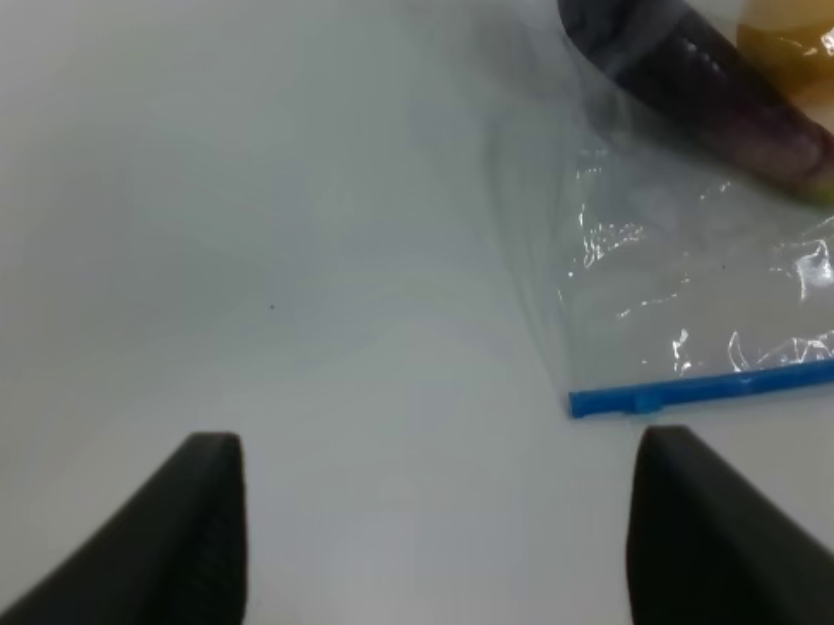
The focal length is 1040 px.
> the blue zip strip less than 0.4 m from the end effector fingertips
Yes
